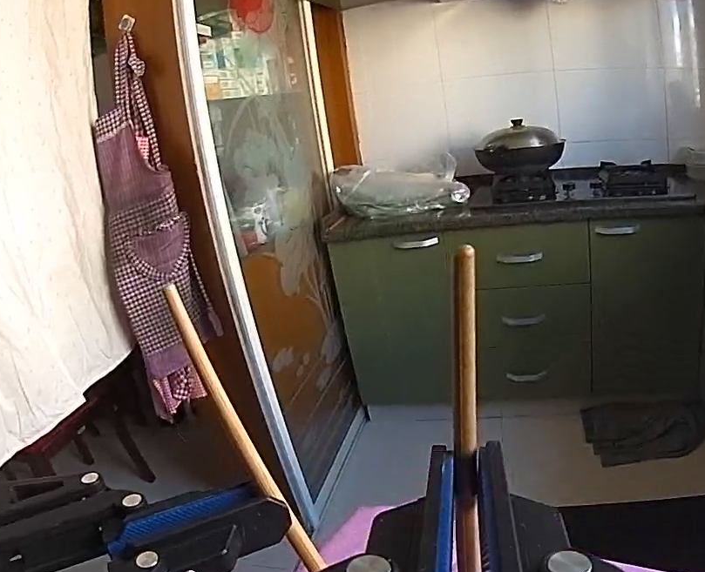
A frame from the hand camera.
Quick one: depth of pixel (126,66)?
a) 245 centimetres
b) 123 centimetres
b
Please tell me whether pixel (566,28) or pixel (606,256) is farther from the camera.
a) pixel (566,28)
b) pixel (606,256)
a
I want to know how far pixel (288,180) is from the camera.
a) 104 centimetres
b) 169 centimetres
b
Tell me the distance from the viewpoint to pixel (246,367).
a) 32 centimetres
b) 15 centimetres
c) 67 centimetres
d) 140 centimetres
d
